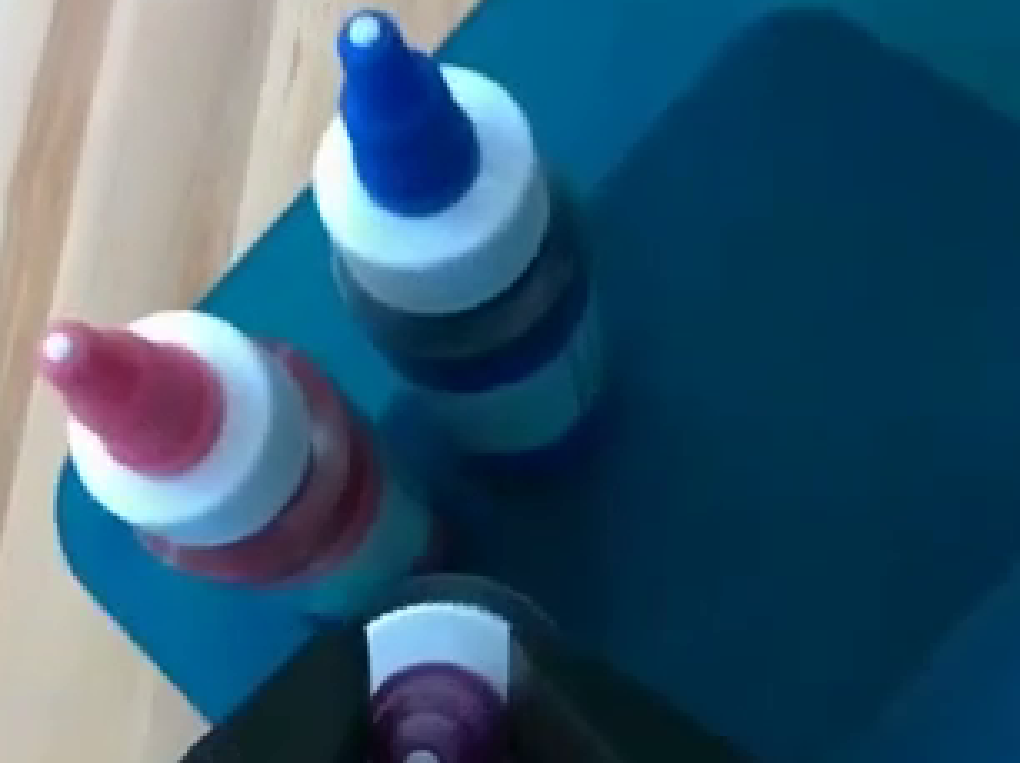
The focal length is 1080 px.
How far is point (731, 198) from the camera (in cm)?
21.0
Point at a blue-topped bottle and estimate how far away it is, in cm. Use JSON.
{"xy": [448, 214], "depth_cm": 12.3}
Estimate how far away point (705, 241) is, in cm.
21.0
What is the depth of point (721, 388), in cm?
20.3
